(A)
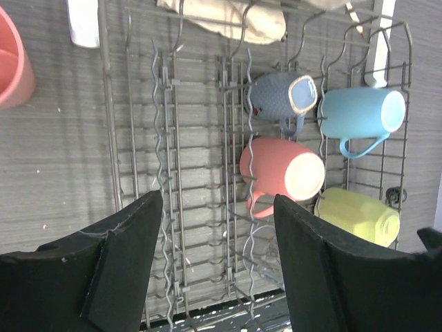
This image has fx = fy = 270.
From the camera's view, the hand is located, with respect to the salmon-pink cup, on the right.
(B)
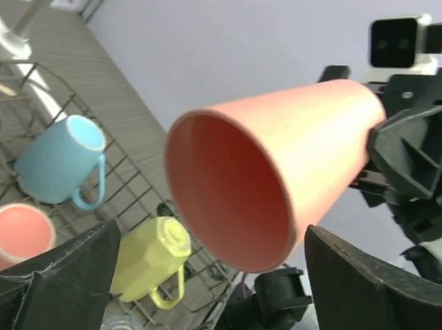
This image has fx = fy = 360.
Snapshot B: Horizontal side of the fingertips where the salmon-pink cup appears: left
